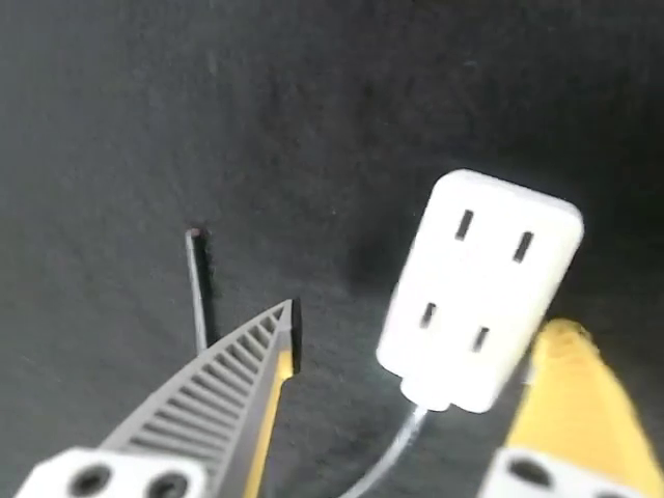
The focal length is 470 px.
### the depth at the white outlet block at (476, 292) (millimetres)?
Depth: 116 mm.

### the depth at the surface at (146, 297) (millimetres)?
Depth: 183 mm.

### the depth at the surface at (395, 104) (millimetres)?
Depth: 128 mm.

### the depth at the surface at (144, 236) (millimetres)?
Depth: 177 mm.

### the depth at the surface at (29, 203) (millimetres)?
Depth: 200 mm.

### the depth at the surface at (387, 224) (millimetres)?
Depth: 137 mm.

